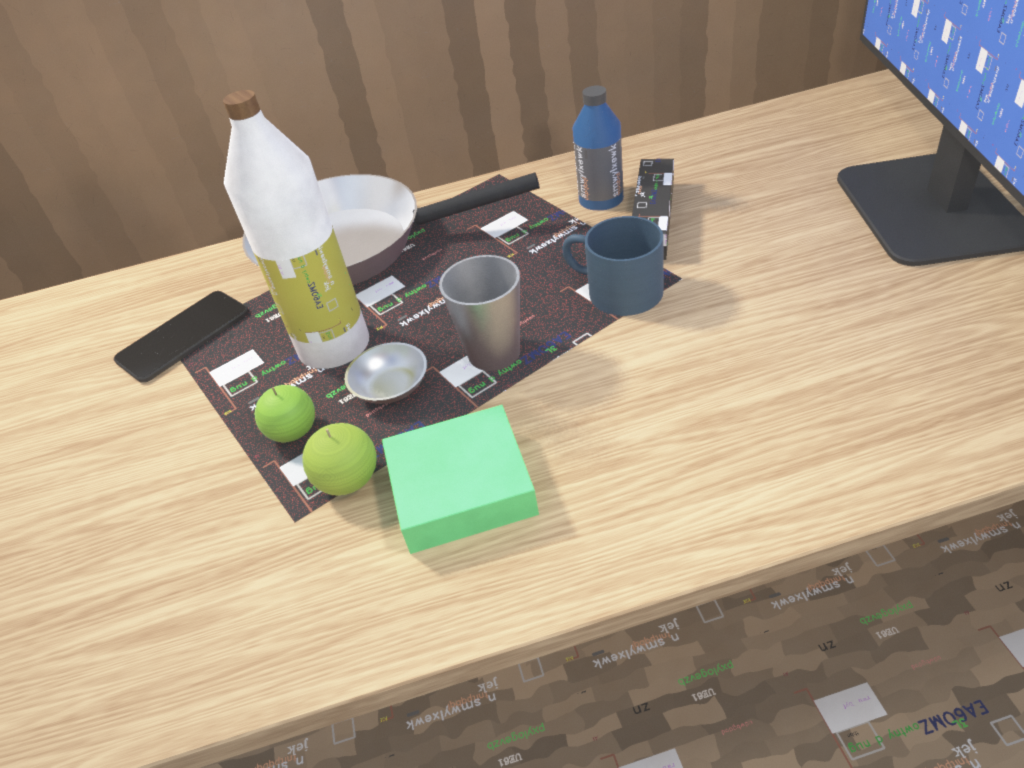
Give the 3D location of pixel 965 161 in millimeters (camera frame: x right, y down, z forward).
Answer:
(524, -257, 930)

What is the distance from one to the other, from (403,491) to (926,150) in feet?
2.83

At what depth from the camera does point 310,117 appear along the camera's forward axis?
4.339 feet

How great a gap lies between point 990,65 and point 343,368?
0.76 meters

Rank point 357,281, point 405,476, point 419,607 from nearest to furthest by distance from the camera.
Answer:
point 419,607, point 405,476, point 357,281

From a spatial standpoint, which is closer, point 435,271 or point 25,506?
point 25,506

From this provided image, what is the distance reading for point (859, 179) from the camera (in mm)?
1054

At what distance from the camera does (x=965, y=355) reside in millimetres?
821

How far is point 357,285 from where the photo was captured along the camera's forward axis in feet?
3.45

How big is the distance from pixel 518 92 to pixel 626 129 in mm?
228

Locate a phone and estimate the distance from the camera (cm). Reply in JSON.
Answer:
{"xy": [180, 336], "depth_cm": 100.9}

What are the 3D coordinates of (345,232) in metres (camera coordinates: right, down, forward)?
(-0.236, -0.215, 1.139)

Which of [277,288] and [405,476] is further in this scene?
[277,288]

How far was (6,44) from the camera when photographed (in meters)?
1.14

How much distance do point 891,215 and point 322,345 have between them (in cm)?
70.5

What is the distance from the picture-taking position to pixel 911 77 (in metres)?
1.00

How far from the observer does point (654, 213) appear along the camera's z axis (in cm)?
100.8

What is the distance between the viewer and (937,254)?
92.5 cm

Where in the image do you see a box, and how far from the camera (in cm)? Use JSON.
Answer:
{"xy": [458, 479], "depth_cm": 74.3}
